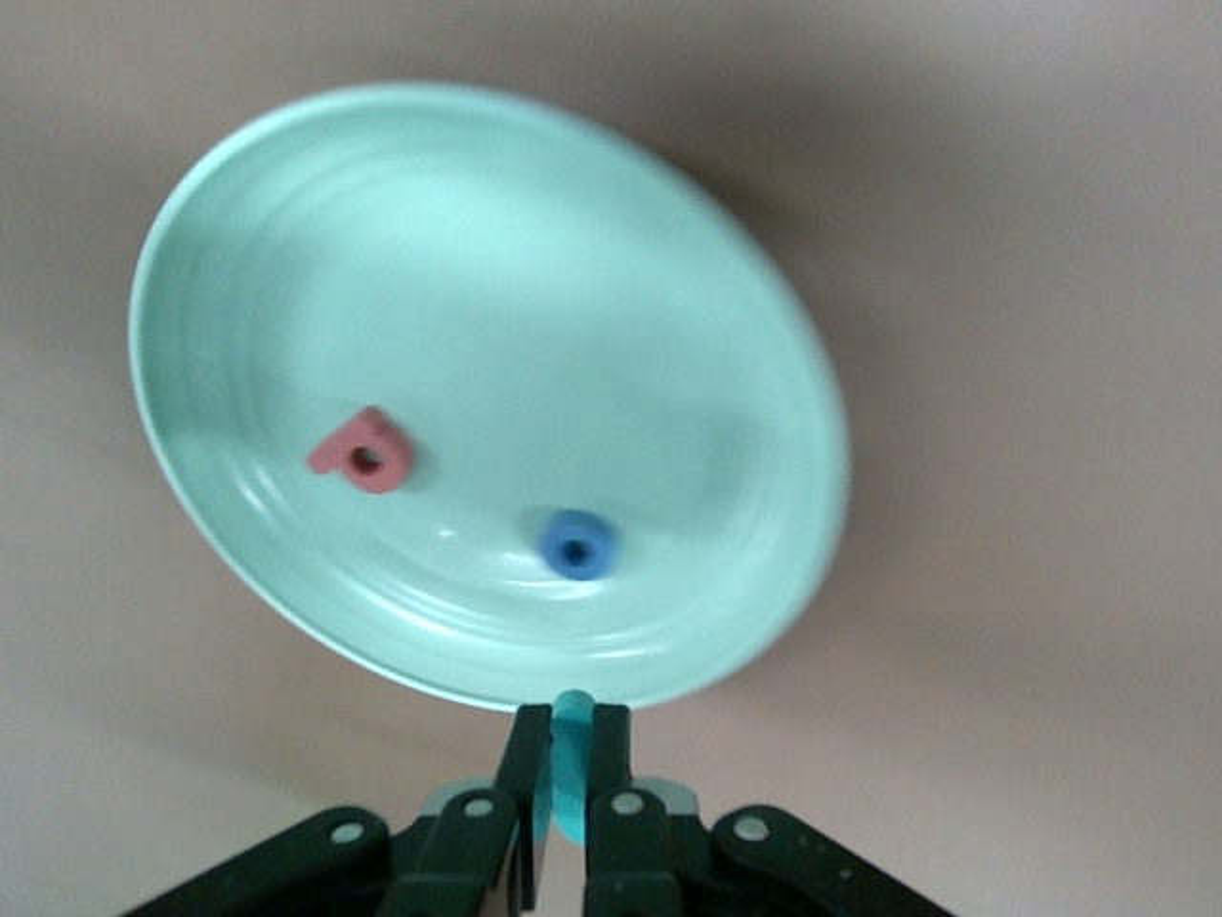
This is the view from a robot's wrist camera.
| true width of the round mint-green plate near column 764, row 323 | 19cm. |
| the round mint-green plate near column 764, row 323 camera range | 18cm. |
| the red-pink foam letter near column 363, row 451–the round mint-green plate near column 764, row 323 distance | 13cm. |
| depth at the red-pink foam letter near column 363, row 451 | 23cm. |
